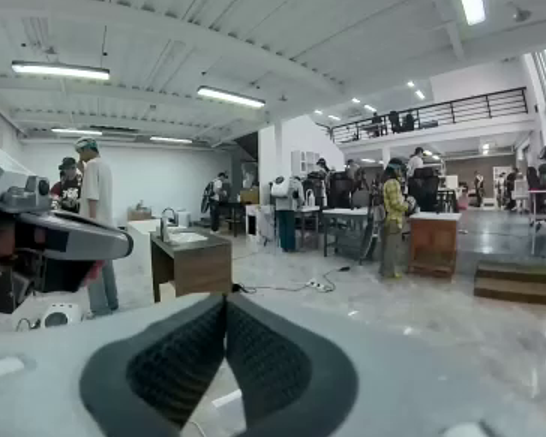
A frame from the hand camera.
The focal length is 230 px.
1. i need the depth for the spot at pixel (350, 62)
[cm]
272.7 centimeters
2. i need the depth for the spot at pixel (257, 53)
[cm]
222.8 centimeters
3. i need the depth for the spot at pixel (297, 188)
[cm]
399.8 centimeters
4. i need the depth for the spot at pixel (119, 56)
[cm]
192.4 centimeters
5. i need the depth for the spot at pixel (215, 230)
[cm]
575.8 centimeters
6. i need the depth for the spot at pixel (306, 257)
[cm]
390.8 centimeters
